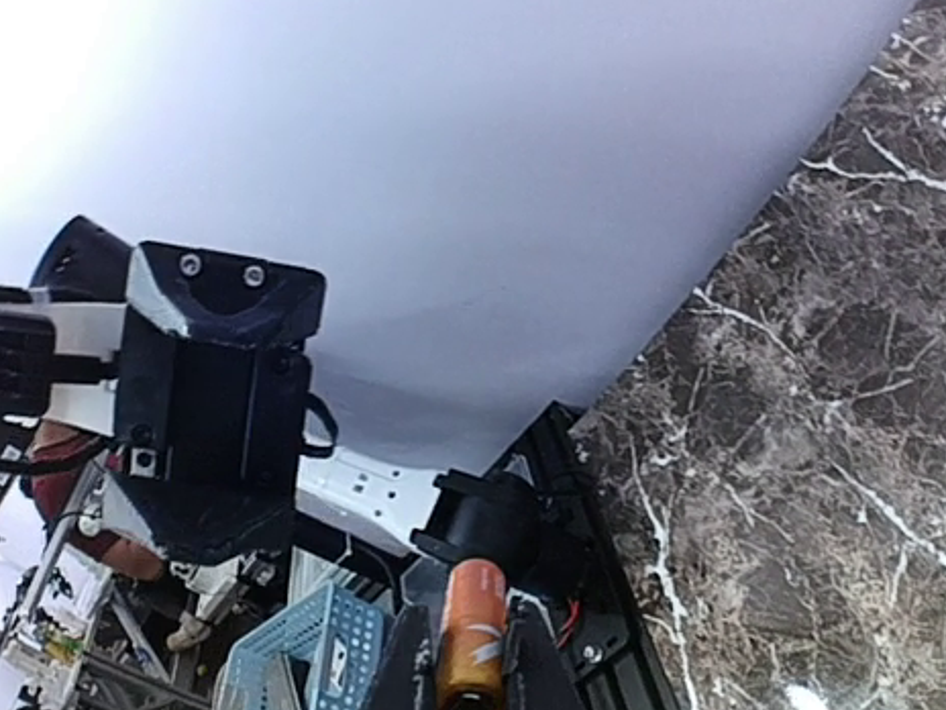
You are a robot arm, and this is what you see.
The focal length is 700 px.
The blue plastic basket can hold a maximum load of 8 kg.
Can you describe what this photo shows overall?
A robot gripper at the bottom edge holds a cylindrical object above a cluttered workspace. A black and white robot part is on the left, with metal framing and a basket below it. A large smooth white surface fills much of the top, and a brown stone-like surface with white veins runs down the right side.
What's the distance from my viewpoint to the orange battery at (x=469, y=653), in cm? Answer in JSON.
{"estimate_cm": 8.4}
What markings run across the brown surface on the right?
It has irregular, branching white veins running across it.
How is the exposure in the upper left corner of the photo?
Very bright and washed out
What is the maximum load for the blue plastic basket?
8 kg
